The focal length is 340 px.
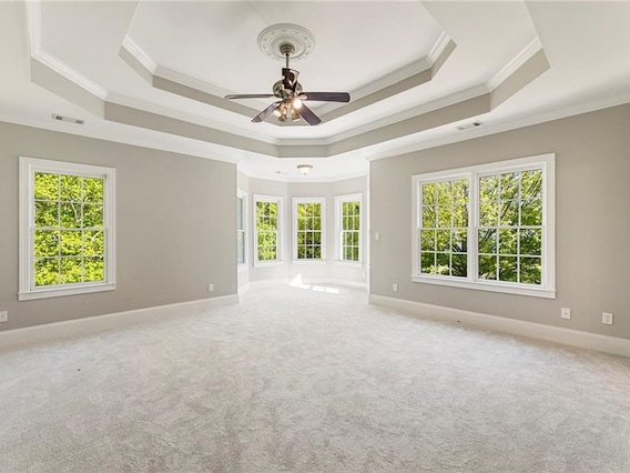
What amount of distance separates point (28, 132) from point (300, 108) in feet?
11.0

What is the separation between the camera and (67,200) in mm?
4398

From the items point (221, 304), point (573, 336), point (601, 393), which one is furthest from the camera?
point (221, 304)

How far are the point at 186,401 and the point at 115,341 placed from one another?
1.98 meters

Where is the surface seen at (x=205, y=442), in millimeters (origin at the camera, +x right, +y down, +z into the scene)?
(-669, 1260, 2060)

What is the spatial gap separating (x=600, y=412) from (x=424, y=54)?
11.3 ft

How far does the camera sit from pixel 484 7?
2.53 meters

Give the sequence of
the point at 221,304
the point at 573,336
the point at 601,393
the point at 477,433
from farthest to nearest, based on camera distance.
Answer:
the point at 221,304 > the point at 573,336 > the point at 601,393 > the point at 477,433

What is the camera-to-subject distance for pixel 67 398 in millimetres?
2614

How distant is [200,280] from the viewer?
5.63 m

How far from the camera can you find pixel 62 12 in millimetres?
2513

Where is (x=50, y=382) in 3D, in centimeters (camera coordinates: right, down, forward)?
(-228, 126, 289)

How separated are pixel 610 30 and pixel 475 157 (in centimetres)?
234

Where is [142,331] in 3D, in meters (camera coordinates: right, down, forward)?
(-2.26, 1.24, 4.40)

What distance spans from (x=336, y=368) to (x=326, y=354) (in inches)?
14.0

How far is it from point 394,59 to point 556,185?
7.89 ft

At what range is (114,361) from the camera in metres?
3.36

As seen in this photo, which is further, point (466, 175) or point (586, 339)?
point (466, 175)

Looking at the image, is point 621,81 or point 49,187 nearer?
point 621,81

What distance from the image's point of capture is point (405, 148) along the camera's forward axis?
18.0 ft

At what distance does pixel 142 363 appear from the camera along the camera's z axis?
10.8 feet

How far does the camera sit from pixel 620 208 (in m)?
3.55

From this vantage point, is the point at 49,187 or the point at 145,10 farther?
the point at 49,187
